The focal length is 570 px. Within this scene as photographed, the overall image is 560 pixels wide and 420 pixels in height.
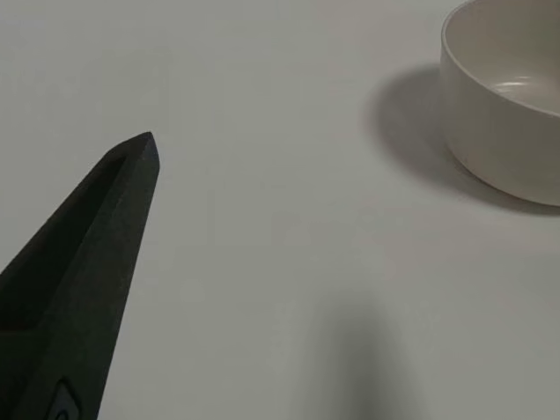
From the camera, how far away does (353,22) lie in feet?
1.238

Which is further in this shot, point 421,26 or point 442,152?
point 421,26

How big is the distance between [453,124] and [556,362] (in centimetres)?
10.8

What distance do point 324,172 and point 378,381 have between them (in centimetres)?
10.8

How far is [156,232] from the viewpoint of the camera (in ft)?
0.826

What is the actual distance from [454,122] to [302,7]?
19.2cm

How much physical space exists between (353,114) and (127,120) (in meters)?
0.123

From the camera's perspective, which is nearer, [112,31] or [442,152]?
[442,152]

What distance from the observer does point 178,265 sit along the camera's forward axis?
0.784ft

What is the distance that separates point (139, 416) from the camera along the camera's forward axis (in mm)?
196

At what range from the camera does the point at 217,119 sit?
1.006 ft

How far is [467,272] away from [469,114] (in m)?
0.066

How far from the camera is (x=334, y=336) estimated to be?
8.29 inches

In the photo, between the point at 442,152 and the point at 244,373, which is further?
the point at 442,152

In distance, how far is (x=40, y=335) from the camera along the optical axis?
7.7 cm

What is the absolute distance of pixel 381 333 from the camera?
0.210 m

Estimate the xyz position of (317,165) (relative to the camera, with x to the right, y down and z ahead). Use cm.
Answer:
(1.9, -2.2, 27.5)

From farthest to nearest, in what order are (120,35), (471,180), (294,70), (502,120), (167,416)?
(120,35) > (294,70) > (471,180) > (502,120) > (167,416)

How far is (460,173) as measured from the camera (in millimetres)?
264

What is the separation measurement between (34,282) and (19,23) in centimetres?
37.6

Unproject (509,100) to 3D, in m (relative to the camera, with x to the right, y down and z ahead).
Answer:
(0.088, -0.042, 0.209)

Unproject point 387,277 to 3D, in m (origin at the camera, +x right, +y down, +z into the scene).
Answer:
(0.043, 0.027, 0.227)

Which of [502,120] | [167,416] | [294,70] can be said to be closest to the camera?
[167,416]
